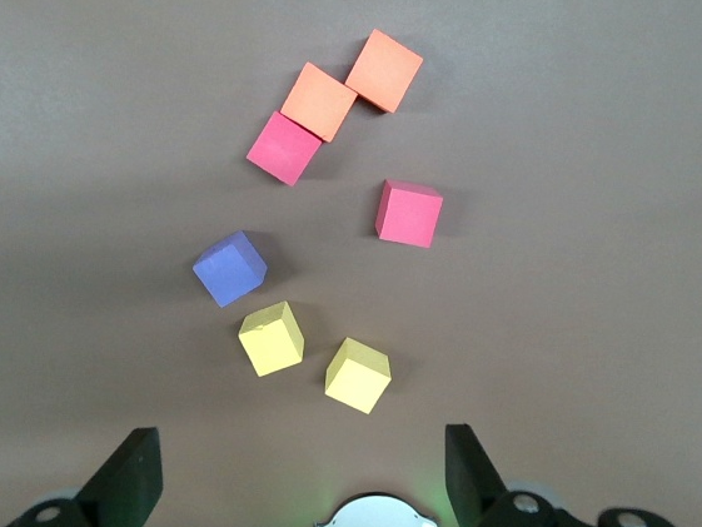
[request] Quick one: depth of the pale yellow block located at (270,336), in centimeters? Reply in plain English.
[reply] About 59.0 cm from the camera.
[request] Before the grasp: does the sky-blue block located at (230,268) fit within a 14 cm grip aperture? Answer yes or no.
[reply] Yes
